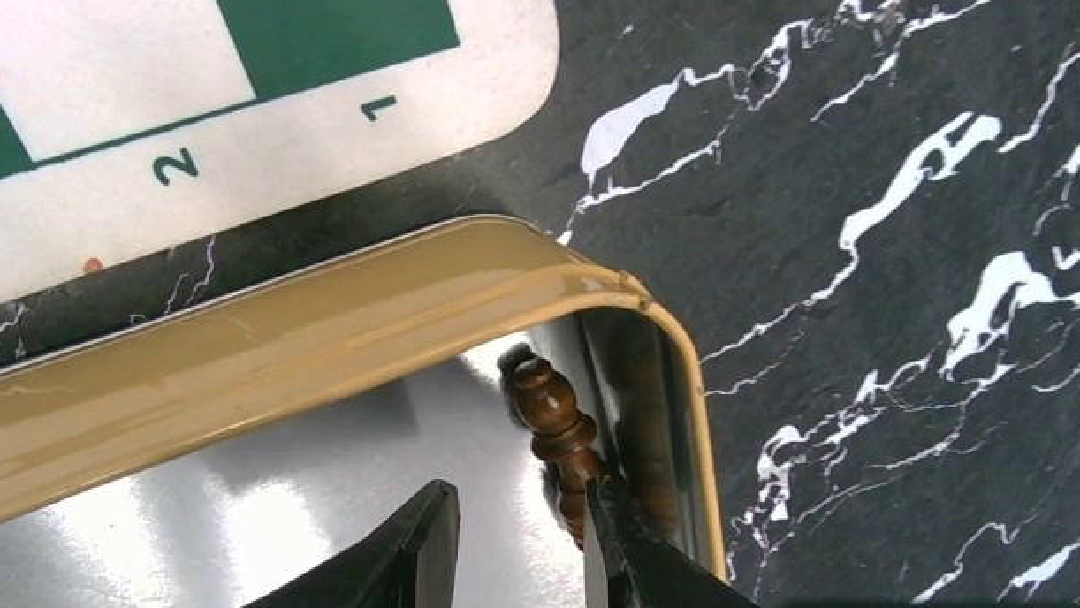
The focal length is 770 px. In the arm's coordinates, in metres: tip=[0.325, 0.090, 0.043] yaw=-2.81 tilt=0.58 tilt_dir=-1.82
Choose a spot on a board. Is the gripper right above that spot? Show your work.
Board: at (68, 119)
Where the gripper would land: (479, 442)
Gap right in the image ≈ -0.066 m
Gap up in the image ≈ 0.069 m
Image right, in the arm's axes = (cos(yaw), sin(yaw)) = (cos(-2.81), sin(-2.81)) = (-0.946, -0.326)
Image up, in the arm's axes = (-sin(yaw), cos(yaw)) = (0.326, -0.946)
Move = gap right × image right + gap up × image up = -0.066 × (-0.946, -0.326) + 0.069 × (0.326, -0.946) = (0.085, -0.044) m
New position = tip + move = (0.325, 0.090) + (0.085, -0.044) = (0.410, 0.046) m
Distance to move = √(0.085² + (-0.044)²) = 0.096 m
Lined up (within 0.02 m)? 0.096 ≥ 0.02, so no
